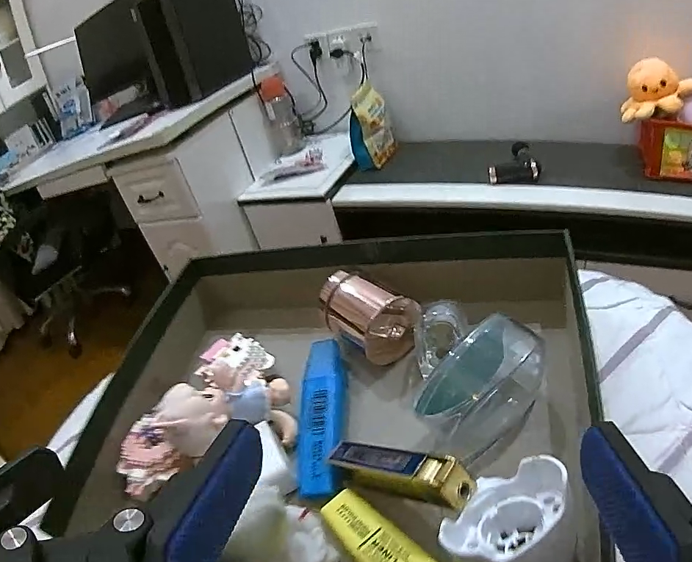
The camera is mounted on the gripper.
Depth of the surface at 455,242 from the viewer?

Approximately 28 cm

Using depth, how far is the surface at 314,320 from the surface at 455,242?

Approximately 12 cm

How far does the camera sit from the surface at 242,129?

Approximately 128 cm

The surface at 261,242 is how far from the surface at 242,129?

Approximately 35 cm

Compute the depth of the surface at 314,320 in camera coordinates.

Approximately 33 cm

